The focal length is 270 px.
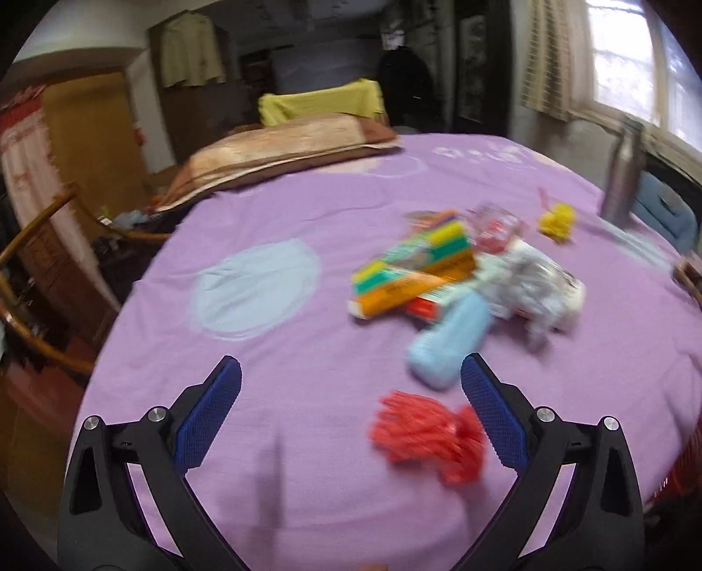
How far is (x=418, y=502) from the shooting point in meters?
0.113

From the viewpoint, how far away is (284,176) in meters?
0.563

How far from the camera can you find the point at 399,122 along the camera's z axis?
7.898ft

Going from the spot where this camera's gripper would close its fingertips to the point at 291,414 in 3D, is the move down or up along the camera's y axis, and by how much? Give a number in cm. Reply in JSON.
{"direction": "down", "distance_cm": 5.8}

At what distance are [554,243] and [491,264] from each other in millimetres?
166

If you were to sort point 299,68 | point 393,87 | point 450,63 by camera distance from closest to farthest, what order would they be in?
point 450,63, point 393,87, point 299,68

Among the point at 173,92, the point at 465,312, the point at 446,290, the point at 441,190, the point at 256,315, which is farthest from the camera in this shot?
the point at 173,92

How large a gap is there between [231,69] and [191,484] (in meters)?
3.662

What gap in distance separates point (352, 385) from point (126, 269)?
1.680 m

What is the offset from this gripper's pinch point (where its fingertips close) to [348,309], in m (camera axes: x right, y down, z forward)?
(-0.003, -0.009, 0.113)

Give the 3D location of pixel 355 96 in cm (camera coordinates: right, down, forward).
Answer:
(1.5, -90.4, 110.5)

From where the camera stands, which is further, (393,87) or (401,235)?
(393,87)

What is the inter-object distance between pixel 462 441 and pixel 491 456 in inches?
1.51

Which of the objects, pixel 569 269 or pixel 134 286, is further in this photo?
pixel 134 286

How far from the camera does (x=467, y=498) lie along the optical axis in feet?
0.358

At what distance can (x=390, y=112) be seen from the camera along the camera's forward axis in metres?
2.209

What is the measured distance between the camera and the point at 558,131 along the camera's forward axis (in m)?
1.070

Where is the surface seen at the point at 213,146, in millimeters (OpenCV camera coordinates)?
(-340, -333, 543)

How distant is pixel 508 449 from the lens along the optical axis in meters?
0.063

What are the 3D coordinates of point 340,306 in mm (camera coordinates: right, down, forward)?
(-11, 23, 247)

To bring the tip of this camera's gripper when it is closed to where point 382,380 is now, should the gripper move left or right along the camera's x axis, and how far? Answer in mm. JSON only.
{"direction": "right", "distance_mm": 22}

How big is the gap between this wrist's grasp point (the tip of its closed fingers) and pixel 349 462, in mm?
78

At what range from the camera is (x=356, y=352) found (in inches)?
8.16

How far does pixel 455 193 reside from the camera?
41.4 cm

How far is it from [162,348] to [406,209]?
14.11 inches

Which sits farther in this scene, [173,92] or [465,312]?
[173,92]

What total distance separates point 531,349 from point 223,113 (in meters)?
2.908
